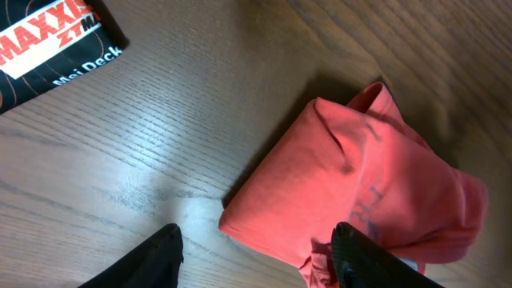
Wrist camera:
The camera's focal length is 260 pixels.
How distant is the point at (351, 184) from the gripper fingertips (m)?
Estimated at 0.161 meters.
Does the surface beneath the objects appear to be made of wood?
Yes, it does.
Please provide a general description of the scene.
A crumpled piece of red cloth lies on a dark wooden surface with visible grain. A black item with red and white markings is partly visible in the upper left corner. Two dark gripper fingers extend into view from the bottom edge.
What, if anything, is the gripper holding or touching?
One of the gripper's fingers appears to be at the edge of the red cloth, but it is not clear whether it is touching it.
